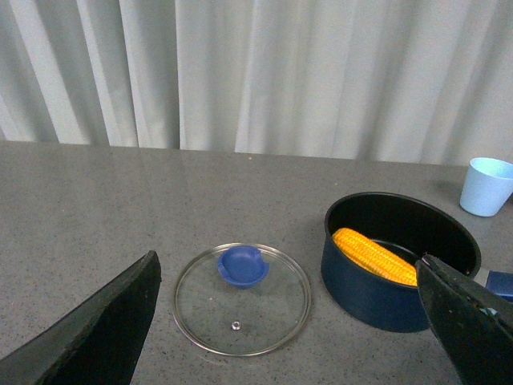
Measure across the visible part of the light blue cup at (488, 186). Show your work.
Physical size ≈ 10.5 cm
Endpoints: (481, 216), (495, 159)
Size in pixels = √((495 - 481)² + (216 - 159)²) = 59 px
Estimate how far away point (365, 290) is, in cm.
33.4
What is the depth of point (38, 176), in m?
0.641
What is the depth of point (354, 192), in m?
0.606
